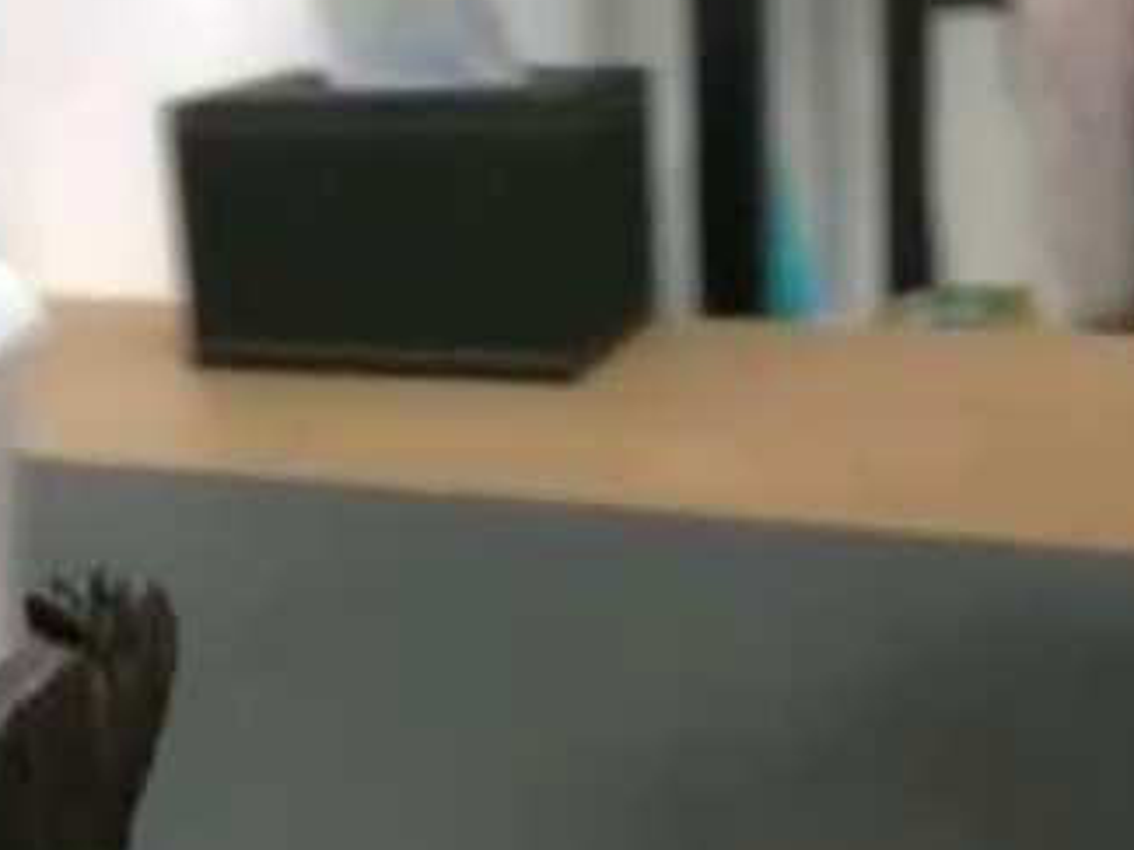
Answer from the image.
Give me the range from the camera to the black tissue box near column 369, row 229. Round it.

Somewhere near 0.77 meters.

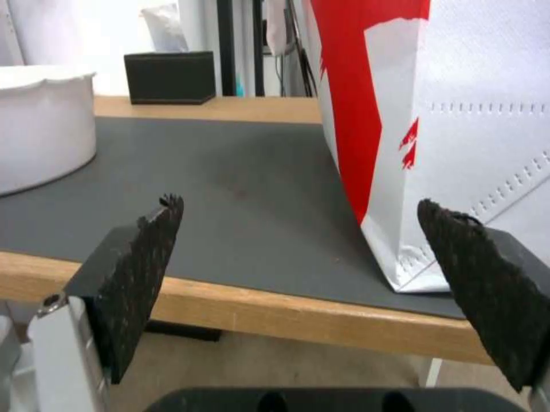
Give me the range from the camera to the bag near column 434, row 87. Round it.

Somewhere near 0.16 meters.

